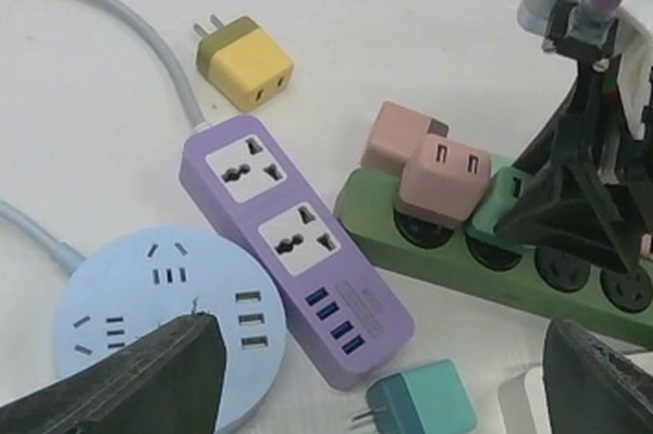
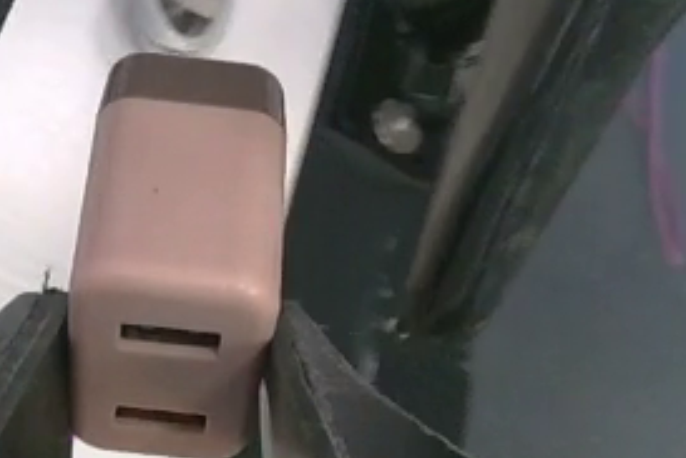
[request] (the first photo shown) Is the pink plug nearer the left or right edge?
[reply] right
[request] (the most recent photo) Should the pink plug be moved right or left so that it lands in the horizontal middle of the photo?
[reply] right
